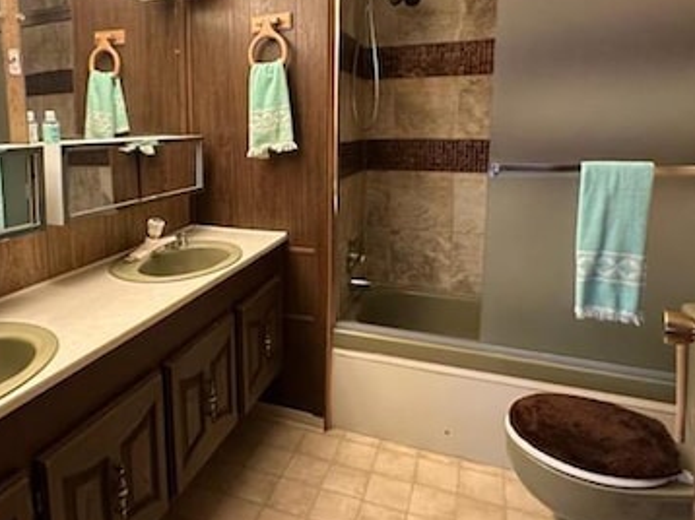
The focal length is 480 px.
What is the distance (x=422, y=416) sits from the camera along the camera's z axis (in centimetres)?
220

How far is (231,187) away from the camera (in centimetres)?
219

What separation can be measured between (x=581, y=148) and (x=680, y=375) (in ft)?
2.45

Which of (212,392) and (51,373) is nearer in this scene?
(51,373)

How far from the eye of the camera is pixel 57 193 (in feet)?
4.47

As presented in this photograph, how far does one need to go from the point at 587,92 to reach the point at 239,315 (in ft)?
4.75

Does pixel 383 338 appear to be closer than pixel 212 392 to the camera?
No

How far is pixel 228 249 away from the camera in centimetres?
194

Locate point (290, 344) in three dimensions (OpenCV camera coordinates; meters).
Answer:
(-0.29, 0.37, 2.31)

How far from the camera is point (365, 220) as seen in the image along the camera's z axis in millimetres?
2912

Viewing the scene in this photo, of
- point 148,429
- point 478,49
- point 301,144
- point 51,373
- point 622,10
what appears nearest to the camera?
point 51,373

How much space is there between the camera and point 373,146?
111 inches

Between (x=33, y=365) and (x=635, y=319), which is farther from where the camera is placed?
(x=635, y=319)

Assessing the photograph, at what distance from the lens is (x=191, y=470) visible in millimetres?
1567

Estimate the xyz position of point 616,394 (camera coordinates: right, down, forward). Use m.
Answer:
(0.91, 0.44, 1.96)

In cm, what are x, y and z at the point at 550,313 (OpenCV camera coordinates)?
(74, 18, 203)

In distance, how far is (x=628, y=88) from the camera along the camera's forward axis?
1698mm

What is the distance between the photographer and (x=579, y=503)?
159 centimetres

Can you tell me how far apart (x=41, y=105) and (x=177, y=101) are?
2.47 ft

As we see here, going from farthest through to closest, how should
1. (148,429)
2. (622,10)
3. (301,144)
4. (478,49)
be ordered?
(478,49) → (301,144) → (622,10) → (148,429)

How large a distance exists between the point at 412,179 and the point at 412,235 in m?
0.33

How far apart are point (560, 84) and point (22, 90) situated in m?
1.79

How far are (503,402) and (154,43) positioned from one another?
205 cm
